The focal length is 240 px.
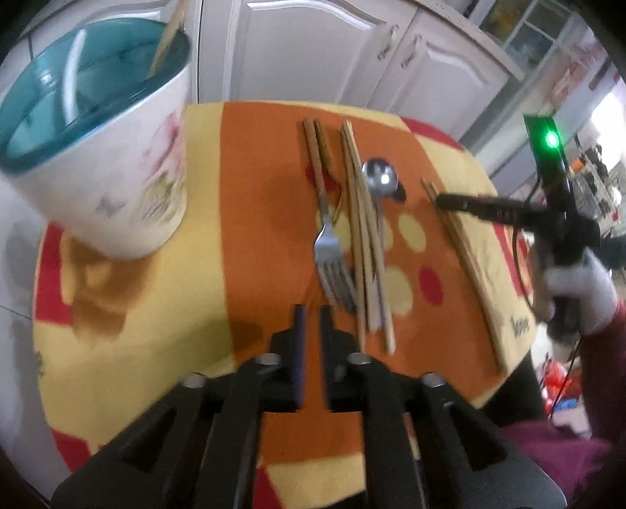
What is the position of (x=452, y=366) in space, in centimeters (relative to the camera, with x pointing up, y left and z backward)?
(-9.6, -12.5, -16.8)

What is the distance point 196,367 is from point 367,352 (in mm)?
114

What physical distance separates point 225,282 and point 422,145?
0.316 m

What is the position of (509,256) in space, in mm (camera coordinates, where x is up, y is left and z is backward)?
(0, -284, -257)

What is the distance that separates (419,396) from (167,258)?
167 mm

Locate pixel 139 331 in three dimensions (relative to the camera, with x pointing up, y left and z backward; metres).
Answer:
(-0.049, 0.111, -0.124)

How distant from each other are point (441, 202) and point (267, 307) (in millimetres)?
212

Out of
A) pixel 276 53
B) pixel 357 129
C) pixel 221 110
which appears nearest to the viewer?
pixel 221 110

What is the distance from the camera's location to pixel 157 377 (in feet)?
0.378

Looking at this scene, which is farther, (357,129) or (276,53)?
(276,53)

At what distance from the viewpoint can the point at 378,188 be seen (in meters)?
0.213

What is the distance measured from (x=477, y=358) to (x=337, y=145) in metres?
0.264

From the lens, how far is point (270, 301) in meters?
0.157

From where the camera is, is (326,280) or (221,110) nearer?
(326,280)

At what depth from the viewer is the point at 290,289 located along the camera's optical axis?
0.538 ft

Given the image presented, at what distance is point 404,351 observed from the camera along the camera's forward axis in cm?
16.4

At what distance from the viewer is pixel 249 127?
0.221 meters

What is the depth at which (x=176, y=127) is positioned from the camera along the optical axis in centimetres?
9.3

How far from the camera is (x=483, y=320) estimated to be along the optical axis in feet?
0.651

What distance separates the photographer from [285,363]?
80 millimetres

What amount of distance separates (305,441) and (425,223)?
0.729 ft

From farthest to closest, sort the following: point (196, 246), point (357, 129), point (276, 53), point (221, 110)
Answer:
point (276, 53)
point (357, 129)
point (221, 110)
point (196, 246)
